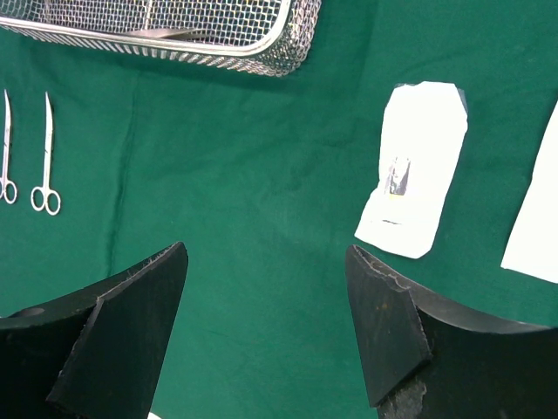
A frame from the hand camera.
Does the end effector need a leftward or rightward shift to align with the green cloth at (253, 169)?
It's left for the green cloth at (253, 169).
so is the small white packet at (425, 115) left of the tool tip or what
No
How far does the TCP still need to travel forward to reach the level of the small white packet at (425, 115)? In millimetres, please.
Estimated 109 millimetres.
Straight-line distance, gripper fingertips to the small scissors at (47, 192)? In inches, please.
I estimate 14.4 inches.
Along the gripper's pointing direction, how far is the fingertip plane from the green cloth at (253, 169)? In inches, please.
5.1 inches more.
